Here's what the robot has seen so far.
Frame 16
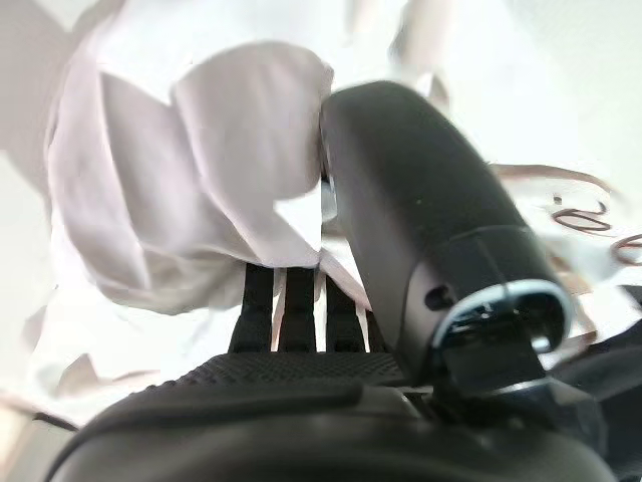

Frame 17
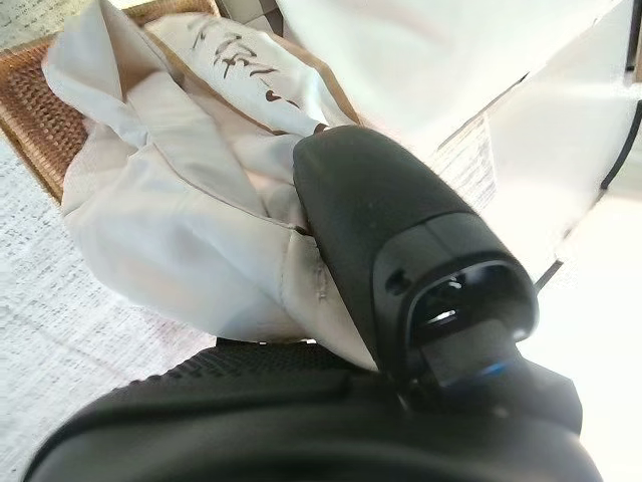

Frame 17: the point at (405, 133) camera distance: 557 millimeters
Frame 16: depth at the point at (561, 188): 138 millimeters
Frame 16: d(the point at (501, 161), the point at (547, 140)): 20 millimeters
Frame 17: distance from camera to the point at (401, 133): 557 millimeters
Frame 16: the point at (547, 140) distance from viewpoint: 132 millimeters
